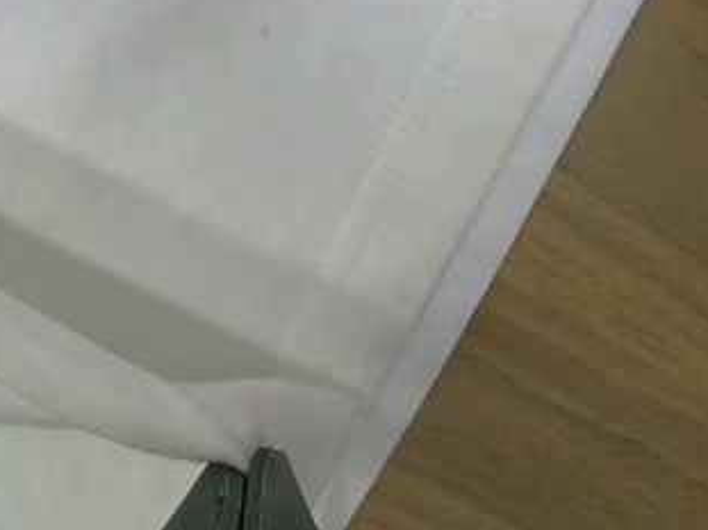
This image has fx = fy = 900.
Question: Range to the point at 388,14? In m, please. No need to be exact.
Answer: It's about 0.16 meters away.

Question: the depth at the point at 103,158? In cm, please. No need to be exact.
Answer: About 16 centimeters from the camera.

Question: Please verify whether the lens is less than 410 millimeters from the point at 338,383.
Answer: Yes

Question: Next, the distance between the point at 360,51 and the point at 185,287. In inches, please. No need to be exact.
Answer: Roughly 2 inches.

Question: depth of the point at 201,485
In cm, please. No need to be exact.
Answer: 12 centimeters or so.

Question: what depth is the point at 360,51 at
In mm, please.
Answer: The camera is 161 millimeters from the point at 360,51.

